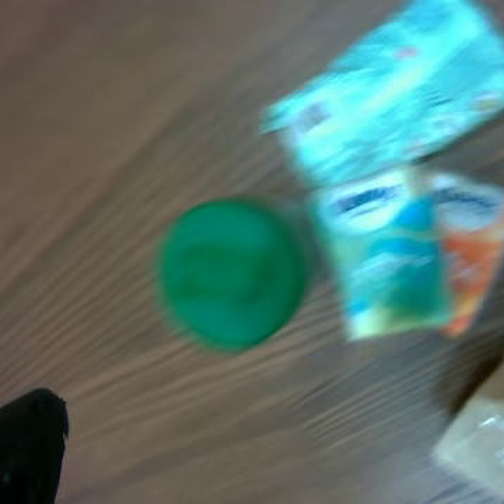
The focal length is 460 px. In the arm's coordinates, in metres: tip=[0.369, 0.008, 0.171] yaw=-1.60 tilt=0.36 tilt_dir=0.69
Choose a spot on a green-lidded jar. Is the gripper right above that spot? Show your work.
Green-lidded jar: pixel (237, 268)
Going straight down, the gripper lands at: (365, 284)
Offset right in the image ≈ -0.050 m
Offset up in the image ≈ 0.012 m
Image right, in the arm's axes = (cos(yaw), sin(yaw)) = (cos(-1.60), sin(-1.60)) = (-0.029, -1.000)
Image up, in the arm's axes = (-sin(yaw), cos(yaw)) = (1.000, -0.029)
Move = offset right × image right + offset up × image up = -0.050 × (-0.029, -1.000) + 0.012 × (1.000, -0.029) = (0.013, 0.050) m
New position = tip + move = (0.369, 0.008) + (0.013, 0.050) = (0.382, 0.058) m
Distance to move = √(0.013² + 0.050²) = 0.052 m
Lined up (within 0.02 m)? 0.052 ≥ 0.02, so no
